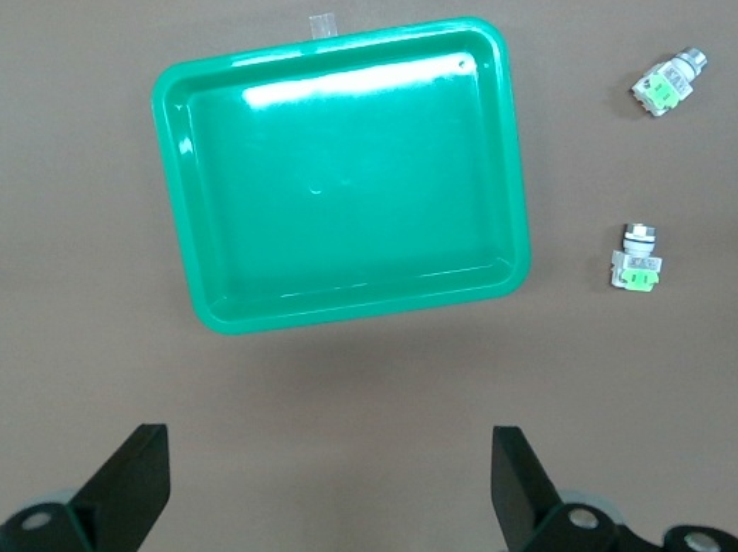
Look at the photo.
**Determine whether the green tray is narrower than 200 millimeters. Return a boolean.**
False

